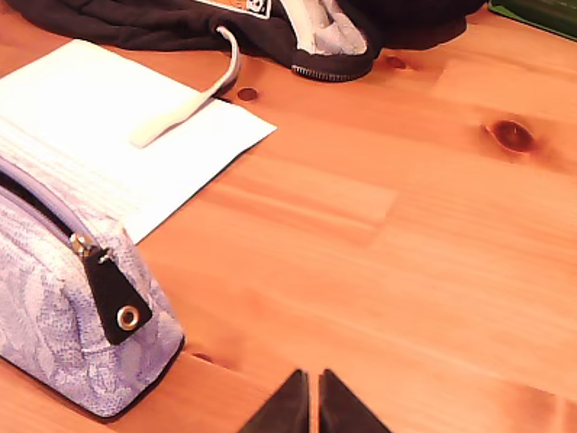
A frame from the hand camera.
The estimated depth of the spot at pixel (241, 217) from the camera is 14.9 inches.
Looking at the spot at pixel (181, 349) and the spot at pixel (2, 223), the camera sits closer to the spot at pixel (2, 223).
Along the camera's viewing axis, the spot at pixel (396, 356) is 11.9 inches out.
